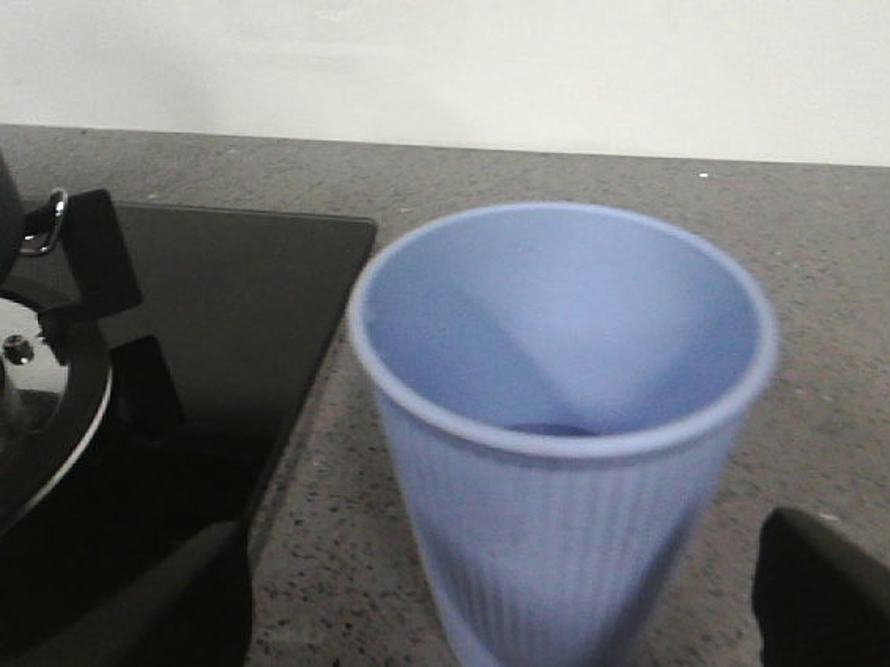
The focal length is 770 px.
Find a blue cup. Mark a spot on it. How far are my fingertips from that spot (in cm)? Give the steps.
Where the fingertips would meet: pixel (514, 571), depth ≈ 11.7 cm
Blue cup: pixel (558, 456), depth ≈ 12.6 cm
Forward = object depth - fingertip depth = 12.6 - 11.7 = 0.9 cm
Right of the fingertips ≈ 0.7 cm
Down from the fingertips ≈ -1.6 cm
Straight-line distance = √(forward² + right² + down²) = √(0.9² + 0.7² + (-1.6)²) = 2.0 cm
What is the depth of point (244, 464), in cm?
25.8
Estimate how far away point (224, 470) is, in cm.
25.6
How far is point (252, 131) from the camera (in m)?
0.478
